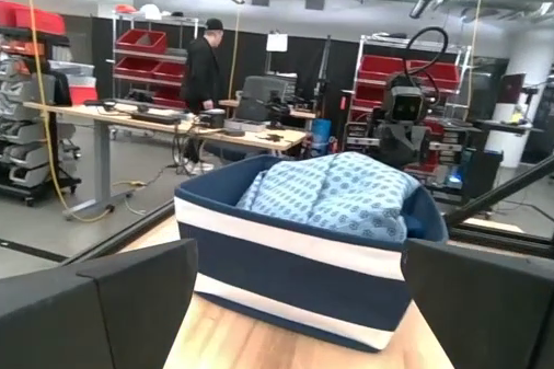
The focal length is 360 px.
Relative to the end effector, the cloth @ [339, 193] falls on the right.
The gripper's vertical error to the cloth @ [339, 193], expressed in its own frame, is 3 in down.
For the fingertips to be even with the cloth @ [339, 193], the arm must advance 12 in.
